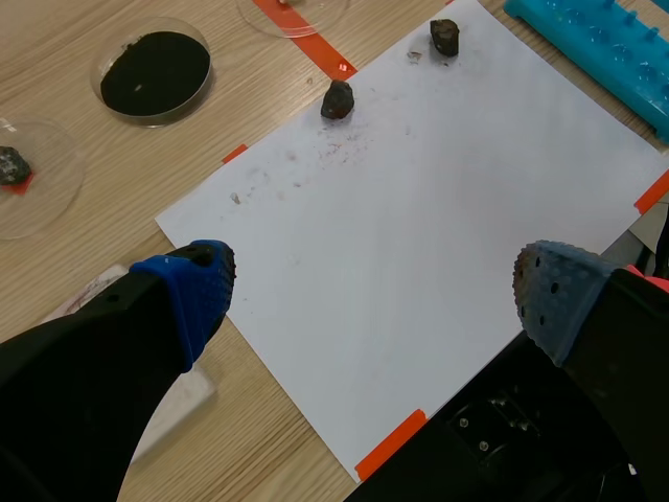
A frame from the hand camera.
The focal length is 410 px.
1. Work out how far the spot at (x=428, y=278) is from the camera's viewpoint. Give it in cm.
Maybe 26.2 centimeters.
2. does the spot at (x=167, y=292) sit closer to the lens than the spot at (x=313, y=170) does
Yes.
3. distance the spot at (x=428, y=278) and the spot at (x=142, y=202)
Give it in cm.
My estimate is 19.7 centimeters.
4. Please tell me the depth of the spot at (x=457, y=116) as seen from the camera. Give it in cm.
About 29.5 centimeters.
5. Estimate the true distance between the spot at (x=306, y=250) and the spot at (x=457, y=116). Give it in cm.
About 14.6 centimeters.
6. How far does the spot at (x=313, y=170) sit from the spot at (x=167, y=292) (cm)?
Roughly 20.4 centimeters in a straight line.
